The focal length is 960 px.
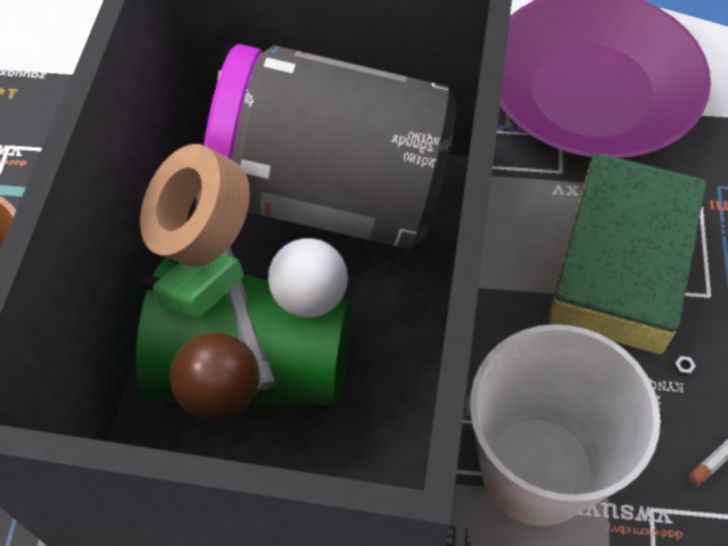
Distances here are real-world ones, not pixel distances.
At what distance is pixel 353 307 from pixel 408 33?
0.534 ft

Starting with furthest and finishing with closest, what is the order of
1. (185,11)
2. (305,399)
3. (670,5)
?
(670,5) > (185,11) > (305,399)

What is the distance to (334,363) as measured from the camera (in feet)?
1.599

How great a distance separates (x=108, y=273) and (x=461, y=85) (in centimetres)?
23.3

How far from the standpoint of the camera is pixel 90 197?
1.519ft

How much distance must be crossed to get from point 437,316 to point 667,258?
0.137 metres

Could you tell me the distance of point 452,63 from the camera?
55.4cm

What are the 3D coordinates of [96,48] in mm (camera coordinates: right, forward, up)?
(-128, 457, 107)

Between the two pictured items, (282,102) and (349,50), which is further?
(349,50)

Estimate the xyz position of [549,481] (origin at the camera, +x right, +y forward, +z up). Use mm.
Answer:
(101, 517, -113)

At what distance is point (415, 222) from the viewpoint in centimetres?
48.0

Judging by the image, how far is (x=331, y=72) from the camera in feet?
1.571

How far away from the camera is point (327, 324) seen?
49.2 centimetres

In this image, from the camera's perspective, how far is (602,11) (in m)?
0.673

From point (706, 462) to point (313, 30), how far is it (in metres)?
0.326

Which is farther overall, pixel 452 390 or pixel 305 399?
pixel 305 399

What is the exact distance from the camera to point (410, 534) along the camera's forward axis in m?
0.360
